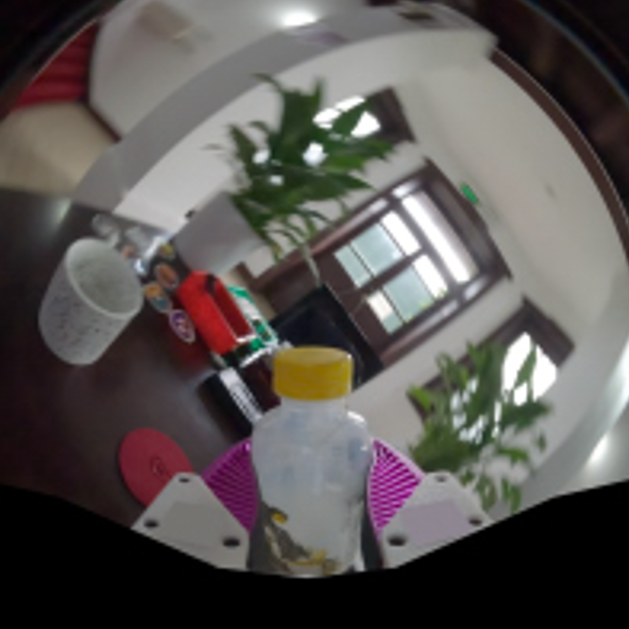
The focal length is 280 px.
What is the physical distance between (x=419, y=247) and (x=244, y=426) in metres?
4.50

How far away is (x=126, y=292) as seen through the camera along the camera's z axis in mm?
167

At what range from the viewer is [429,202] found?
4144mm

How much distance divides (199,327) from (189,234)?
0.20 meters

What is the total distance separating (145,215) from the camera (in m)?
1.03

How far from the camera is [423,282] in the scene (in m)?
4.28

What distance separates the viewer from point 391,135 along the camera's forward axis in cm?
383.6

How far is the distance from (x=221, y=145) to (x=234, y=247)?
80.3cm

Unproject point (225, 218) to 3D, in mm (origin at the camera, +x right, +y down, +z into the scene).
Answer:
(-149, -163, 436)

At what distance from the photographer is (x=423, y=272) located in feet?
13.98

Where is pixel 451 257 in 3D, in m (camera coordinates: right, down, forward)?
(2.239, -0.952, 4.112)

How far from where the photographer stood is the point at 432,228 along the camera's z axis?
4.17 m

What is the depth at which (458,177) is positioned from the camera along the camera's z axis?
3730mm

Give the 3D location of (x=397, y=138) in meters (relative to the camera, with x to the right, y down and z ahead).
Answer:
(1.392, -2.930, 3.825)

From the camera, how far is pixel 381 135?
386.9 centimetres

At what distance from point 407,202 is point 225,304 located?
4.59 m
